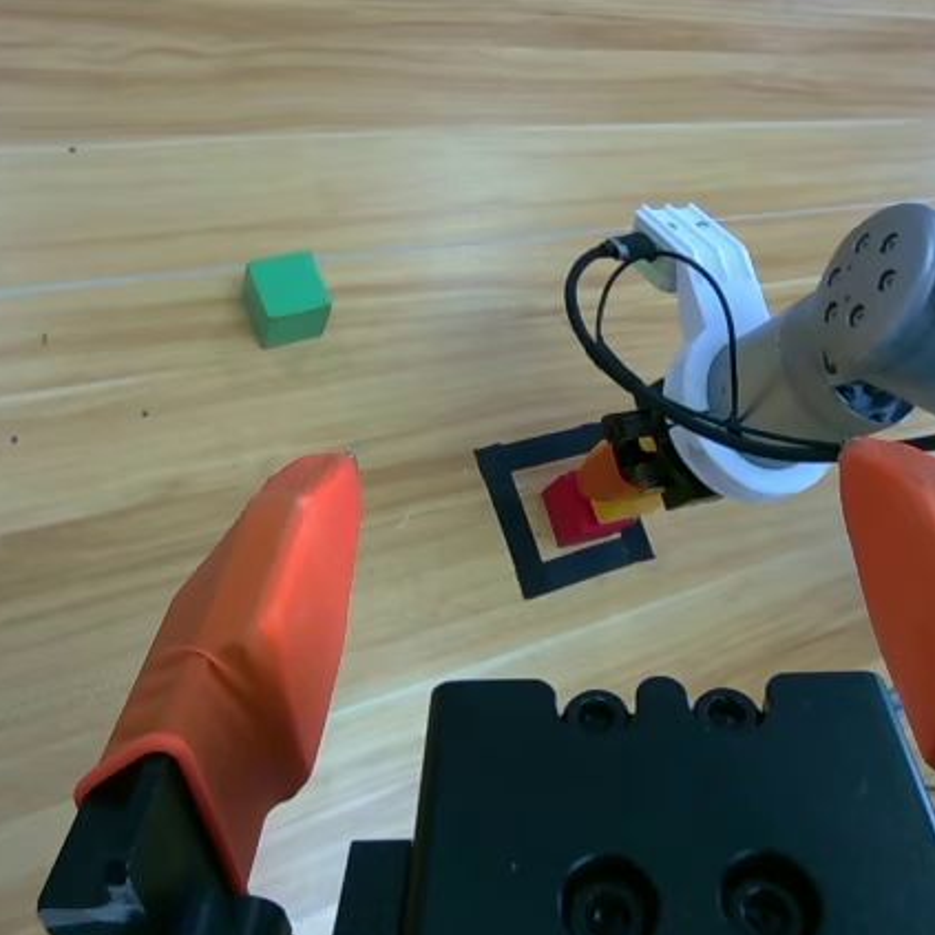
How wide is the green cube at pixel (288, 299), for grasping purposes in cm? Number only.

5.1

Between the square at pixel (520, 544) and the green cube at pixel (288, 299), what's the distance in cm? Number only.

20.8

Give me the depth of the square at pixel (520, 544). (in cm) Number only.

55.9

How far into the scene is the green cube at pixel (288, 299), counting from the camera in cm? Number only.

51.7

